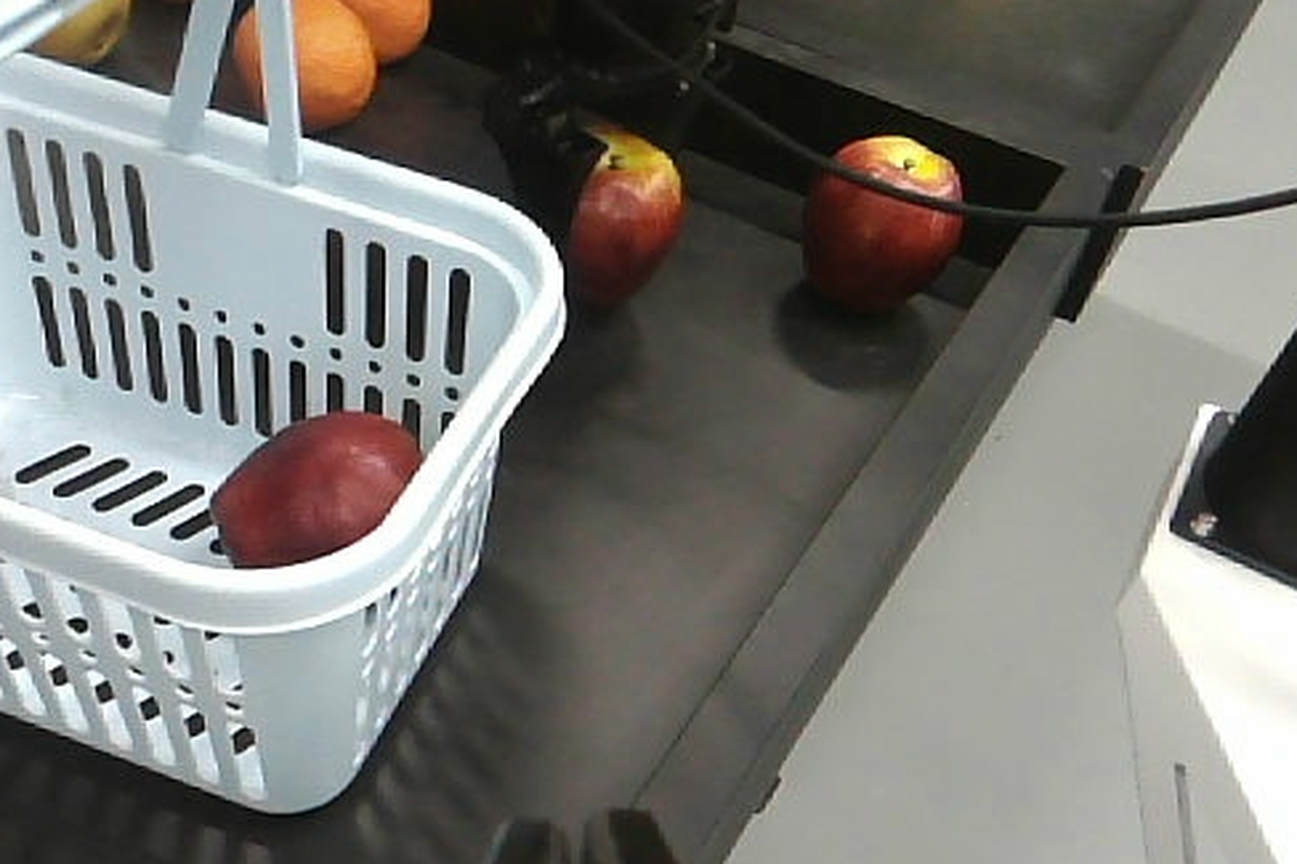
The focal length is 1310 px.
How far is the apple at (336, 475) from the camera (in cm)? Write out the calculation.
Actual span ≈ 7.7 cm
Edges: (222, 533), (413, 438)
Apparent span = √((413 − 222)² + (533 − 438)²) = 213 px
Depth = focal length × actual span ÷ apparent span = 1310 × 7.7 ÷ 213 = 47.4 cm
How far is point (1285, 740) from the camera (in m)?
0.45
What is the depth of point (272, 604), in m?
0.33
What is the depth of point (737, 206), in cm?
75.0
